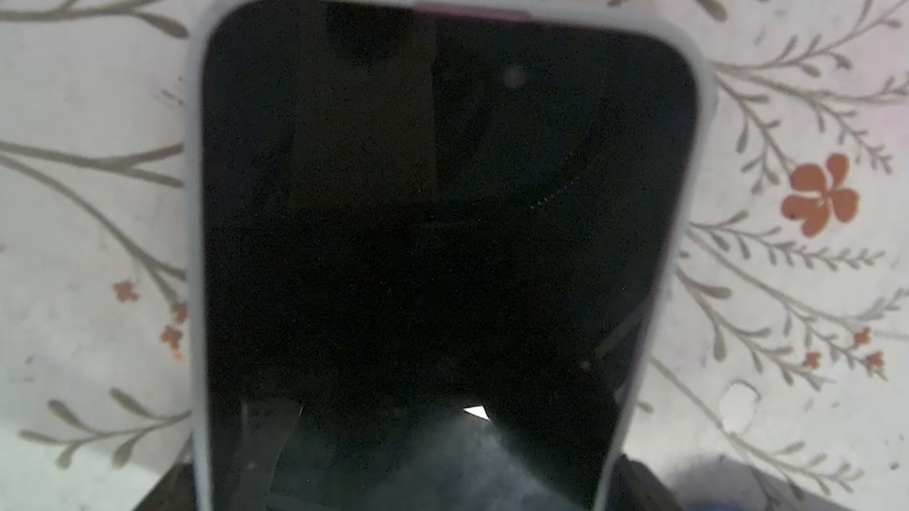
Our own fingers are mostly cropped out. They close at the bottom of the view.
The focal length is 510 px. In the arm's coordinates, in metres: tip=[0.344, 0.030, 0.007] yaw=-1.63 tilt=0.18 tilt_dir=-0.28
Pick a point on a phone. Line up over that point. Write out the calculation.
Phone: at (441, 152)
Going straight down, the gripper lands at: (400, 495)
Offset right in the image ≈ 0.006 m
Offset up in the image ≈ 0.060 m
Image right, in the arm's axes = (cos(yaw), sin(yaw)) = (cos(-1.63), sin(-1.63)) = (-0.059, -0.998)
Image up, in the arm's axes = (-sin(yaw), cos(yaw)) = (0.998, -0.059)
Move = offset right × image right + offset up × image up = 0.006 × (-0.059, -0.998) + 0.060 × (0.998, -0.059) = (0.060, -0.010) m
Target = tip + move = (0.344, 0.030) + (0.060, -0.010) = (0.404, 0.020) m
Distance to move = √(0.060² + (-0.010)²) = 0.061 m
Lined up already (within 0.02 m)? 0.061 ≥ 0.02, so no
